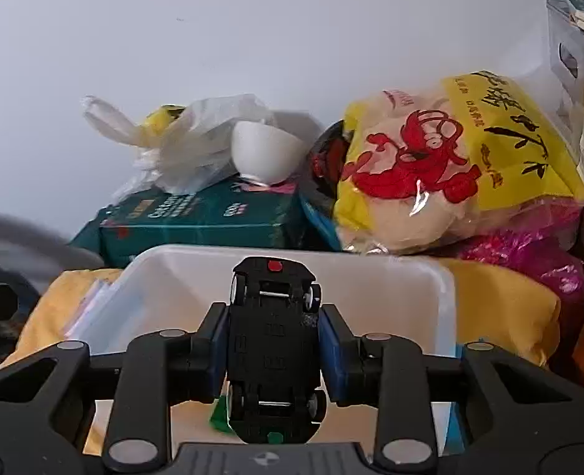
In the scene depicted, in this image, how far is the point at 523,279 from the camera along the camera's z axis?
342 millimetres

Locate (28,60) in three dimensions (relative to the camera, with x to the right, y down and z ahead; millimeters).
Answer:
(-408, -269, 600)

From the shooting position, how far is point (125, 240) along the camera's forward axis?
545 millimetres

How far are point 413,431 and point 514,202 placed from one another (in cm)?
34.2

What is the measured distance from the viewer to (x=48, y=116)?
2.156ft

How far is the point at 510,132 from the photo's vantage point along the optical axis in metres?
0.38

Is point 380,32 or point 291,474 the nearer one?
point 291,474

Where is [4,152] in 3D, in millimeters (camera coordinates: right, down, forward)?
(-516, -146, 714)

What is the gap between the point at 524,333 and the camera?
310mm

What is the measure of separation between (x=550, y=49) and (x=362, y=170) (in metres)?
0.31

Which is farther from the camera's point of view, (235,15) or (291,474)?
(235,15)

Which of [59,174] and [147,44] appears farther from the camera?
[59,174]

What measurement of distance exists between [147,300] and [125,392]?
12.41 inches

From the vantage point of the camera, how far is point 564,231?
378 mm

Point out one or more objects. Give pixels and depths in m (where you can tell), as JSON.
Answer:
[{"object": "green brick", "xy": [220, 418]}, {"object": "black toy car", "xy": [276, 350], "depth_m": 0.118}]

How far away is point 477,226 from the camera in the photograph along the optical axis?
0.38 metres

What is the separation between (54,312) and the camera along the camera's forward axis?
480 mm

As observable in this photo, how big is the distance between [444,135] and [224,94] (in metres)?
0.32
